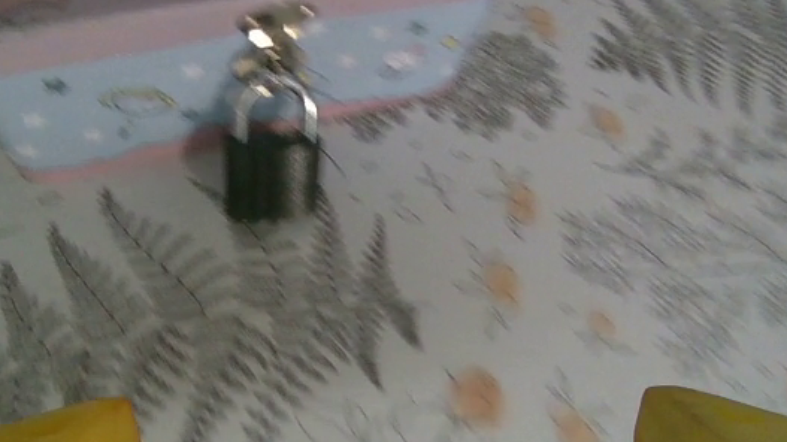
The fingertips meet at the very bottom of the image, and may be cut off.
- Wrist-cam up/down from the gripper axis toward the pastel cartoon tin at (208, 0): up
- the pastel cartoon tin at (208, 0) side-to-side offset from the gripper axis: left by 4 cm
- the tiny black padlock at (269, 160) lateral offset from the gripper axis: left by 4 cm
